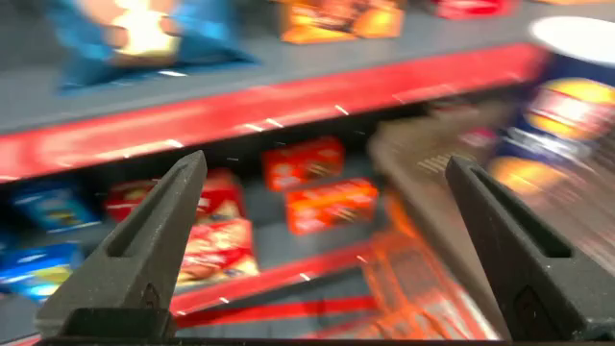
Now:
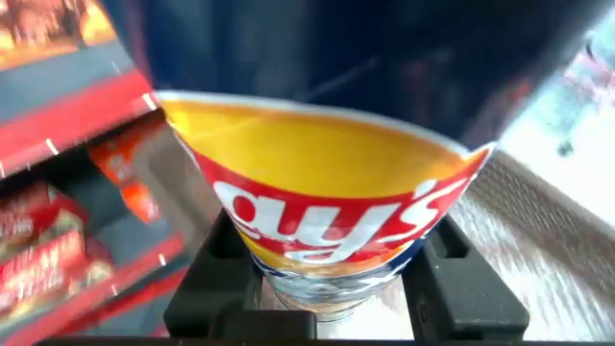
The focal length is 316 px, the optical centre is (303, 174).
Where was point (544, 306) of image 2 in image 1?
out of view
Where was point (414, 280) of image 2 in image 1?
on the gripper
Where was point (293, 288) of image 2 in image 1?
out of view
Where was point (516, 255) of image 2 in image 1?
out of view
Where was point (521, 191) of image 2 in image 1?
out of view
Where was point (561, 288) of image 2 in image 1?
out of view
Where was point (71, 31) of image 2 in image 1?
out of view
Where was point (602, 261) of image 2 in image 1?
out of view
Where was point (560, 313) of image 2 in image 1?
out of view
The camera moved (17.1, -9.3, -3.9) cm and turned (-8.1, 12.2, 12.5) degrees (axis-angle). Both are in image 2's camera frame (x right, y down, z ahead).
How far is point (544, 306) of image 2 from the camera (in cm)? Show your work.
Match in image 1: out of view, so can't triangulate
Estimated depth: about 34.4 cm
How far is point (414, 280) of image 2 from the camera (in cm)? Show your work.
Match in image 1: it moves with the camera, so can't triangulate
Estimated depth: about 8.7 cm
